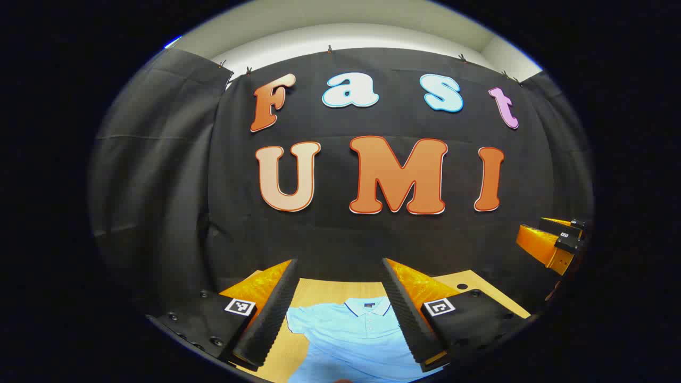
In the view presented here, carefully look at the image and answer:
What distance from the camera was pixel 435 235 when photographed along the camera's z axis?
0.610m

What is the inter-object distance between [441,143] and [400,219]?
400 millimetres

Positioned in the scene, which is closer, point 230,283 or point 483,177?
point 483,177

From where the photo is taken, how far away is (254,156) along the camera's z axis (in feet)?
2.598

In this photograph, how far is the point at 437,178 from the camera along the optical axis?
59.1cm

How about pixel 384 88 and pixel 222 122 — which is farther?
pixel 222 122

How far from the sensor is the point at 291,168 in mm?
732

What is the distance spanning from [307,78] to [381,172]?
0.742 m

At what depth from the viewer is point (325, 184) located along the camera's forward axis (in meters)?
0.690

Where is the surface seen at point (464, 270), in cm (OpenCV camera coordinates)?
(64.1, 44.1, 61.3)

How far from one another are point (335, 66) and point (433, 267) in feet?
4.242

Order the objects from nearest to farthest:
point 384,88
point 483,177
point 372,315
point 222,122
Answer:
1. point 372,315
2. point 483,177
3. point 384,88
4. point 222,122

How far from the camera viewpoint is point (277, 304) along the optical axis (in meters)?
0.085

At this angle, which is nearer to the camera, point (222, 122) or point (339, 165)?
point (339, 165)

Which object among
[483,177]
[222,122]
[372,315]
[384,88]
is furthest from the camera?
[222,122]

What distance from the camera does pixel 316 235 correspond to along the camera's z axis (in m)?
0.711

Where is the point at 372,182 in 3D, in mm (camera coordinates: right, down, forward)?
(128, -53, 647)

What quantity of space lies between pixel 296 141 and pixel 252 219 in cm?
48.8

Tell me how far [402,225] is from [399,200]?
11.7 centimetres

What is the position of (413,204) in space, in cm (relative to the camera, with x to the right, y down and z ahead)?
(28.5, 4.1, 61.8)

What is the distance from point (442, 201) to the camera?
593mm

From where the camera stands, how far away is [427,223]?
0.613 metres

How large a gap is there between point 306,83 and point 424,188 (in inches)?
33.45
